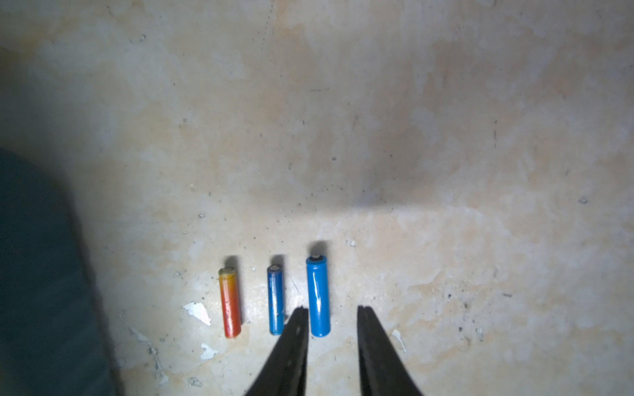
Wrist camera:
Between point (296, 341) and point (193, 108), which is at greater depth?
Point (193, 108).

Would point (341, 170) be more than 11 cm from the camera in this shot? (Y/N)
Y.

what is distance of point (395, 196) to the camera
About 15.3 cm.

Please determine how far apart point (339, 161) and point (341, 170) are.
About 0.5 cm.

